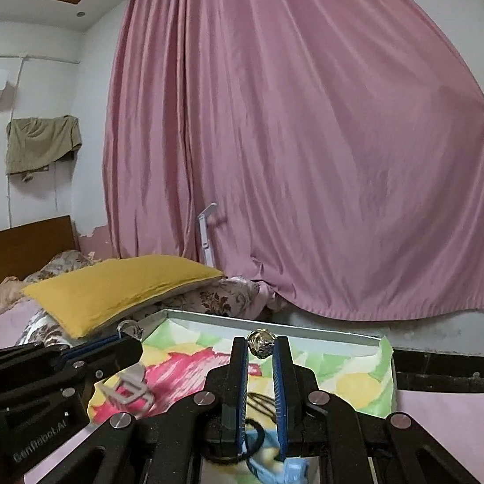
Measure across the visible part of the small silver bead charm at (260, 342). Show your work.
Actual span ≈ 1.5 cm
Edge pixels: (257, 357), (263, 328)
Span in the image = √((263 - 257)² + (357 - 328)²) = 30 px
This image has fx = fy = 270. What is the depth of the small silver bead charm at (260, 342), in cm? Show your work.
Depth = focal length · actual span / span in the image = 270 · 1.5 / 30 = 13.5 cm
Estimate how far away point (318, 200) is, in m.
1.220
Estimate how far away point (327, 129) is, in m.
1.075
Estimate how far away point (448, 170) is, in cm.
89.7
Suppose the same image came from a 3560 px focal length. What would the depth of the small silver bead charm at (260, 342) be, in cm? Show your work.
Depth = focal length · actual span / span in the image = 3560 · 1.5 / 30 = 178.0 cm
